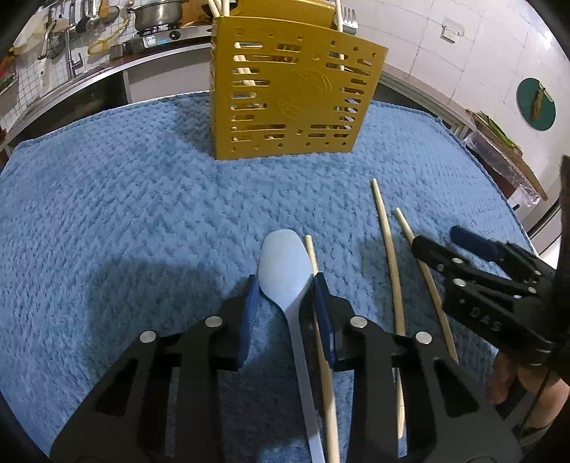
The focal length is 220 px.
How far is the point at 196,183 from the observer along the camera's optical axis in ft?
0.550

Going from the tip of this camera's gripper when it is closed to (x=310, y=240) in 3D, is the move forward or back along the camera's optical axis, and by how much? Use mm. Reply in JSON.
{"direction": "forward", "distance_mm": 20}

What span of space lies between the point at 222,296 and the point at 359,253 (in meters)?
0.098

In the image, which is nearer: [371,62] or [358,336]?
[358,336]

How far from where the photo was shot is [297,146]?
205mm

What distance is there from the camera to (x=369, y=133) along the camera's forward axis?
0.278 metres

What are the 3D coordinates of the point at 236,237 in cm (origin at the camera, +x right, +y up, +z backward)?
(-3.3, -0.7, -14.5)

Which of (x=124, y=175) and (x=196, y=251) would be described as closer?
(x=196, y=251)

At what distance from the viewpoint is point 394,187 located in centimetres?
20.9

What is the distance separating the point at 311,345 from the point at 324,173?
0.150 meters

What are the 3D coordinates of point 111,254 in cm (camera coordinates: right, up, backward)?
(-12.2, -1.9, -11.9)

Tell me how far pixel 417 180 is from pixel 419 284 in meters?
0.142

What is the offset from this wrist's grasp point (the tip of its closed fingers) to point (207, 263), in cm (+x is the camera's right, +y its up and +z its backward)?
(-4.8, 1.2, 0.0)

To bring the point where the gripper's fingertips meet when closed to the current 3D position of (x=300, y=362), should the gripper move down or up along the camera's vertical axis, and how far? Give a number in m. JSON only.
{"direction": "down", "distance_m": 0.039}

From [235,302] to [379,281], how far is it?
0.338 feet

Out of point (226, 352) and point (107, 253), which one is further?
point (107, 253)

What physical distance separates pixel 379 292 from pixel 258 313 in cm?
8.3

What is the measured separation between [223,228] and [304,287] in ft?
0.220

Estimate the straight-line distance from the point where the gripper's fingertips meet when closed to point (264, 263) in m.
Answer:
0.018

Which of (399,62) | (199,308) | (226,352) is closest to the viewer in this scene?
(226,352)

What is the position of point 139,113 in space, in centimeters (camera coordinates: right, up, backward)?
(-20.6, 16.0, -23.0)

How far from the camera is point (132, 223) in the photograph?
0.446ft

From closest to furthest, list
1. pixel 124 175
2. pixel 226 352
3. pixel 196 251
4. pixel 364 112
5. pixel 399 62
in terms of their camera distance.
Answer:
pixel 226 352
pixel 196 251
pixel 124 175
pixel 364 112
pixel 399 62

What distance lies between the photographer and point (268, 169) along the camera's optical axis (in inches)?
7.52

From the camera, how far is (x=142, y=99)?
0.681 metres

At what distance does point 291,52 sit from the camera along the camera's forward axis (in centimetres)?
12.5

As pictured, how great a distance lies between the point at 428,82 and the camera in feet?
3.212
